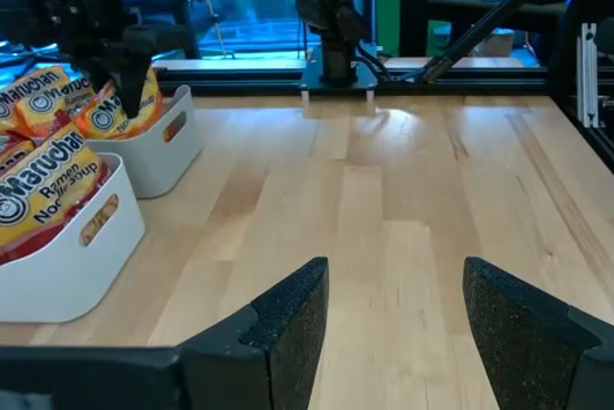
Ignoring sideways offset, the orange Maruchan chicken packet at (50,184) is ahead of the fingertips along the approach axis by 17.2 centimetres.
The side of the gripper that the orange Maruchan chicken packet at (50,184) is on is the left.
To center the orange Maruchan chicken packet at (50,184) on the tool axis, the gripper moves 24.6 centimetres to the left and 2.5 centimetres down.
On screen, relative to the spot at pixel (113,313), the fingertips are higher.
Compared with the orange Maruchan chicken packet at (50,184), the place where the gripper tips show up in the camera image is lower.
